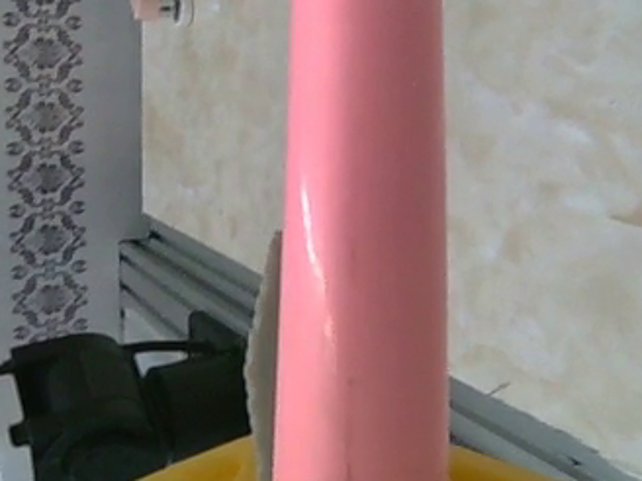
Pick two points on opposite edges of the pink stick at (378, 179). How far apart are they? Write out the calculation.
Physical span ≈ 1.2 cm
Endpoints: (288, 178), (442, 181)
Span in the image = √((442 − 288)² + (181 − 178)²) = 154 px
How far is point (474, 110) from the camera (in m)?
0.316
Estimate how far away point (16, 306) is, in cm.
73.9
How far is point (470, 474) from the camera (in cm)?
8.0
